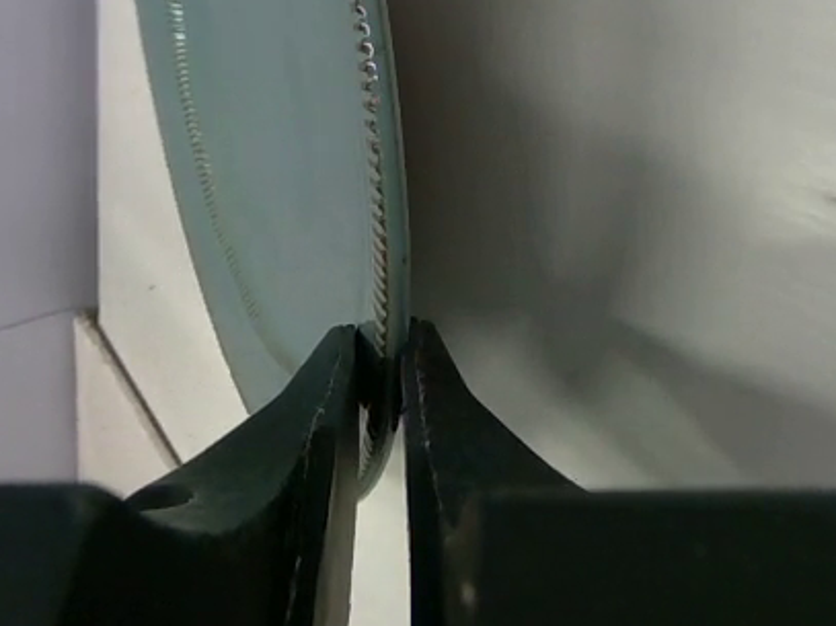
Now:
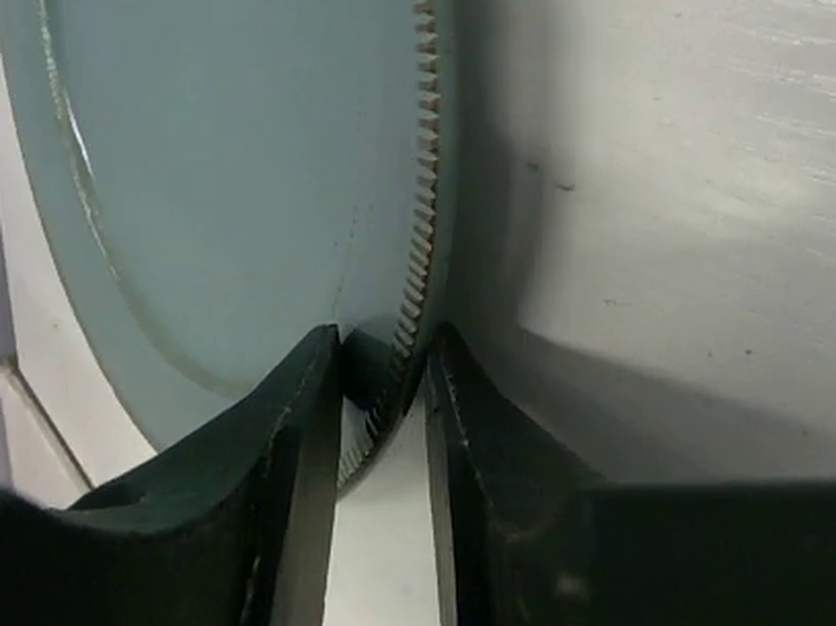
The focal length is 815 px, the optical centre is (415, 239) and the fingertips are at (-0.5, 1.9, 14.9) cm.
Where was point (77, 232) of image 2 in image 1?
[196, 199]
